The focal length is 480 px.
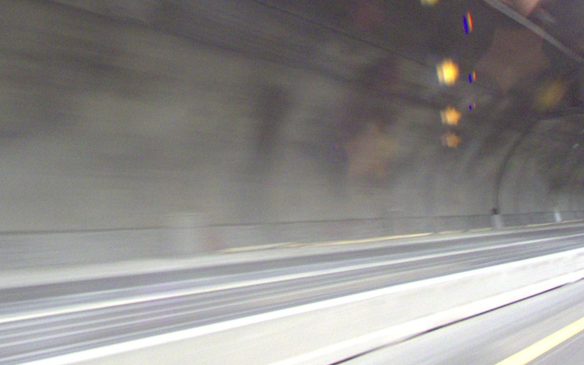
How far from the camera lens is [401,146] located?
19.3 metres

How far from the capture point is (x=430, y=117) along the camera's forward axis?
64.2ft

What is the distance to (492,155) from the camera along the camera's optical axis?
2545cm

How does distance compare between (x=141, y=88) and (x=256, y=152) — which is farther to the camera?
(x=256, y=152)

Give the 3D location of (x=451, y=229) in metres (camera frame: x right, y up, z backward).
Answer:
(6.77, -1.97, -22.01)

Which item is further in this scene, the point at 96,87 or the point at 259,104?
the point at 259,104

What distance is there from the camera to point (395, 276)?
9.55m

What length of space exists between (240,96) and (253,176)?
2427 millimetres

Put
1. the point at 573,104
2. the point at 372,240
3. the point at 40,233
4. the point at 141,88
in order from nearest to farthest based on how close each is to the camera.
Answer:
the point at 40,233, the point at 141,88, the point at 372,240, the point at 573,104

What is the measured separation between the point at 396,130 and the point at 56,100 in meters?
12.5

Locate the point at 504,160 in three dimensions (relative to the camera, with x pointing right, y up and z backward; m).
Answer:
(10.79, 1.09, -26.73)

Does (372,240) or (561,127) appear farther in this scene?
(561,127)

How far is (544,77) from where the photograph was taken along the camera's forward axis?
2235cm

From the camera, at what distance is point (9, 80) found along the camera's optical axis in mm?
8678

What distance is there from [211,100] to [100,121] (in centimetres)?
296

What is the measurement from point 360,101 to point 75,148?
933 cm

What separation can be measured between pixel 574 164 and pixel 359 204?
2326cm

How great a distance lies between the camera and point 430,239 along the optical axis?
59.9ft

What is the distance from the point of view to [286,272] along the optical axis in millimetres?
9709

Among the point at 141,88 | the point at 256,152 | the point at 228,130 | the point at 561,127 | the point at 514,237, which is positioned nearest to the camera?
the point at 141,88

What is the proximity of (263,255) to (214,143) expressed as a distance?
317cm

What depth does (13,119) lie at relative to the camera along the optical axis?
8.97 meters

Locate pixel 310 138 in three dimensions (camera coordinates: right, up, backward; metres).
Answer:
(0.54, 1.34, -15.47)
